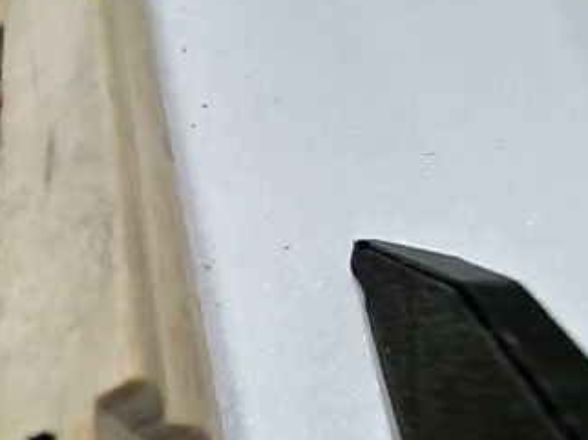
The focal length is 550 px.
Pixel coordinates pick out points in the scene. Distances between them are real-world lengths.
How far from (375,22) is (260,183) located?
4.9cm

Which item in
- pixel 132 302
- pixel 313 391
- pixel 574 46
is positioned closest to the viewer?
pixel 132 302

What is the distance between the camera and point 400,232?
0.354 feet

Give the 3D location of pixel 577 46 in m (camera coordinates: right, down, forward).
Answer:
(0.056, -0.035, 0.126)

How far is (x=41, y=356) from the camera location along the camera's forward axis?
0.204 ft

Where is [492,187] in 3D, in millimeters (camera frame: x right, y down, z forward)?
(35, -6, 110)

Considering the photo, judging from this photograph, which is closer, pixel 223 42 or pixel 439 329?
pixel 439 329

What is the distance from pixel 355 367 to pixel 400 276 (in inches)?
0.87

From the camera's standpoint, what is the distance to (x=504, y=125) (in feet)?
0.381

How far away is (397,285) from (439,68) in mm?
60

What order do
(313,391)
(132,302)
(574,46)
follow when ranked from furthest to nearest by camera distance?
(574,46), (313,391), (132,302)

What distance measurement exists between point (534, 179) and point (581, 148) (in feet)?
0.037

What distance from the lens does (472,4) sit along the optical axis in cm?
13.4

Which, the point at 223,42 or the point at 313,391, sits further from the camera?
the point at 223,42

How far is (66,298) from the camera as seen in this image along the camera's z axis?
0.067m

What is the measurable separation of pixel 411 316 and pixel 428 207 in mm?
33

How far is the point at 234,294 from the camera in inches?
4.06

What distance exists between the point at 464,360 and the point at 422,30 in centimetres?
8.6

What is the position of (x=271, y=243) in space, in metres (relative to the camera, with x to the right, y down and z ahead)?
(-0.005, 0.005, 0.108)

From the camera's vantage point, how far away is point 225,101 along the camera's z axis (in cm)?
12.9

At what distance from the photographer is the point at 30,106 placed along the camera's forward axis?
0.088 metres

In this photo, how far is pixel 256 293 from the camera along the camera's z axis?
0.337 feet
